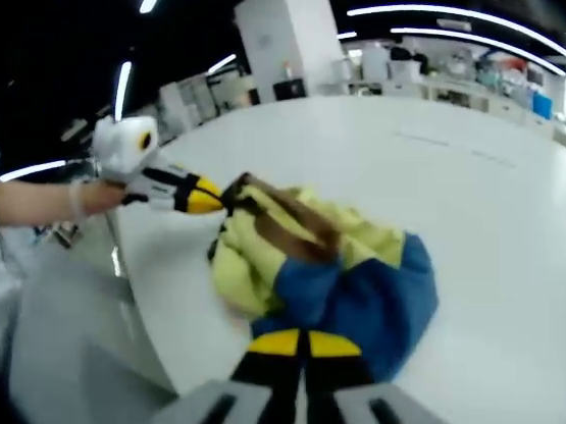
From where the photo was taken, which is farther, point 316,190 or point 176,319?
point 316,190

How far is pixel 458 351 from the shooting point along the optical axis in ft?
0.291

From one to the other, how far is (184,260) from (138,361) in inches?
5.75

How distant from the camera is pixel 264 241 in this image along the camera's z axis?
165mm

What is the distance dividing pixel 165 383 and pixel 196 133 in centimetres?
146.5

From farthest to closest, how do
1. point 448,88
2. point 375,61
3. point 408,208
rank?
point 375,61 > point 448,88 > point 408,208

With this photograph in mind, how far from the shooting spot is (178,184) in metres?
0.254

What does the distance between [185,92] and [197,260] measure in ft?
20.828

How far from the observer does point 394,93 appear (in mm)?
1846

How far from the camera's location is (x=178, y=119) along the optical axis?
201.39 inches

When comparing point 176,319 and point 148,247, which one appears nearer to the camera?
point 176,319

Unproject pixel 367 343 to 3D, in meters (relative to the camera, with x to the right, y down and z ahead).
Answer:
(0.049, 0.078, 0.102)

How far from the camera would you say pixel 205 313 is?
0.598ft

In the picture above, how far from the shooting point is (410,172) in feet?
0.935

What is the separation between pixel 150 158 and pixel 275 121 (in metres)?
0.643

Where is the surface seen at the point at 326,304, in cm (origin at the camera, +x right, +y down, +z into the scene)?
(2.7, 5.7, 12.2)

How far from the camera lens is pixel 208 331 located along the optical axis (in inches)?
6.46

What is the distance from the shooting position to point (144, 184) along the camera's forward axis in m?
0.232

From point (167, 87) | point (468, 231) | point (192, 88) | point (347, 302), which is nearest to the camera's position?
point (347, 302)

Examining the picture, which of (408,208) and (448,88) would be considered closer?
(408,208)

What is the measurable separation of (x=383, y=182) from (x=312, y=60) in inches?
113.68

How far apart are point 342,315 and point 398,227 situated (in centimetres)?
13.3

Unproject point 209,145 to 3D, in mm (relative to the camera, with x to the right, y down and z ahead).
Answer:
(-296, -271, 798)
